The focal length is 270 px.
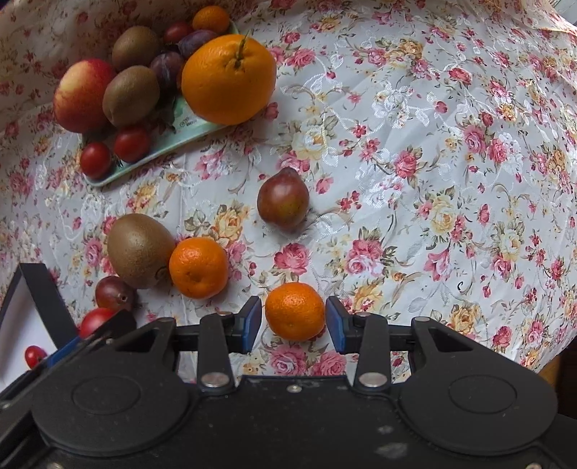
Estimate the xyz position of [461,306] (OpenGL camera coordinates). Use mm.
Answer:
(133, -55, -181)

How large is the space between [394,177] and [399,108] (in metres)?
0.06

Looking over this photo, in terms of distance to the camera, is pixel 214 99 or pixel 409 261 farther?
pixel 409 261

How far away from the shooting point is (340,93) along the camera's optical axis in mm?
198

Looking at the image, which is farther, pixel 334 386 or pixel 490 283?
pixel 490 283

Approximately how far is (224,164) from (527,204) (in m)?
0.28

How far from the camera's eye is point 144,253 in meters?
0.15

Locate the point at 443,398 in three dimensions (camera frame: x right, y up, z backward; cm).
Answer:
(3.3, -3.6, -4.5)

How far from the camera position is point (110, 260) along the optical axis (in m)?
0.16

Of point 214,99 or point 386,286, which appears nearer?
point 214,99

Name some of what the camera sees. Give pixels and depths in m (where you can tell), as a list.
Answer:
- held tomato [94, 321]
- small mandarin [295, 310]: 0.156 m

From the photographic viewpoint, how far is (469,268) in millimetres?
183

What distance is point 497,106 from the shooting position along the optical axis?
0.625 ft

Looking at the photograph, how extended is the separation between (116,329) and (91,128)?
0.18 metres

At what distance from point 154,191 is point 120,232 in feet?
0.17

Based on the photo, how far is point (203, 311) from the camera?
18.7 cm

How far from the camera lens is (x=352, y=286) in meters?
0.18

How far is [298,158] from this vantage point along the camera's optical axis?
194mm
